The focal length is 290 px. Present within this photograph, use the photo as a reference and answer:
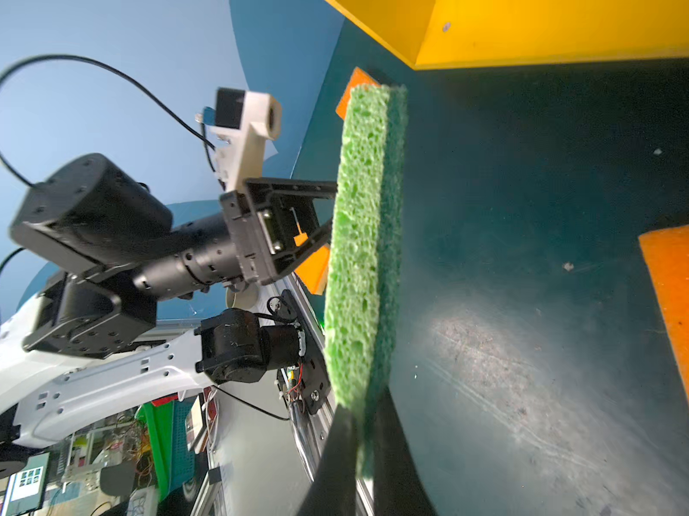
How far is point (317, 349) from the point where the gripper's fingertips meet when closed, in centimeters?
36.6

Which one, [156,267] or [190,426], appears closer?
[156,267]

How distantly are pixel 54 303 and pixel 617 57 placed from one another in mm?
468

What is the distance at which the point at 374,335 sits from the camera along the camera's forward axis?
8.0cm

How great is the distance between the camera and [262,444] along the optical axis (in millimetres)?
577

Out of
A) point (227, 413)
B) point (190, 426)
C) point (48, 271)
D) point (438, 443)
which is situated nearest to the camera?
point (438, 443)

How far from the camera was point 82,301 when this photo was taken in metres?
0.234

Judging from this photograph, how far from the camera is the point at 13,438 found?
0.334 metres

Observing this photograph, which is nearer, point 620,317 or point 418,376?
point 620,317

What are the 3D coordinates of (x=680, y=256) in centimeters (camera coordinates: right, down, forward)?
(18.8, -0.1, 15.3)

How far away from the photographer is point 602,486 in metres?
0.193

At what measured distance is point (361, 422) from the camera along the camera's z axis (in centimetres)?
7.8

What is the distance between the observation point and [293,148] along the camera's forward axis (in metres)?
0.647

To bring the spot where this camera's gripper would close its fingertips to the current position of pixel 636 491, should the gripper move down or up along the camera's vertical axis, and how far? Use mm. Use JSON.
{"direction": "down", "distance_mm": 91}

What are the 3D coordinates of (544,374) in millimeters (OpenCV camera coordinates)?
(153, 83, 221)

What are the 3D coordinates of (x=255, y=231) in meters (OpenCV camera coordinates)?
(-0.055, -0.017, 0.185)

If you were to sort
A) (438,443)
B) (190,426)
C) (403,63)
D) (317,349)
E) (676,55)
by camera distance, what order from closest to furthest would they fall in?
1. (676,55)
2. (438,443)
3. (403,63)
4. (317,349)
5. (190,426)

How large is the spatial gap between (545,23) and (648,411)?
275 mm

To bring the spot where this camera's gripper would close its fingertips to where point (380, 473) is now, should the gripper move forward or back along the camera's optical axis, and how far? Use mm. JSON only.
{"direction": "back", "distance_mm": 30}

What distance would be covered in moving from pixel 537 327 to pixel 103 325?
0.335m

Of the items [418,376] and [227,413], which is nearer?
[418,376]

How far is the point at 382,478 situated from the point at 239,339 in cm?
36.0

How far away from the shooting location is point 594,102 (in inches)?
7.93

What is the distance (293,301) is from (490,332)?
1.152ft

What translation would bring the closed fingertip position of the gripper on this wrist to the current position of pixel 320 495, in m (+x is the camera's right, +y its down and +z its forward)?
(-0.008, 0.001, -0.036)

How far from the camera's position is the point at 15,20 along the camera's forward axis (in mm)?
383

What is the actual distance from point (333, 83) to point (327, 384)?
1.518ft
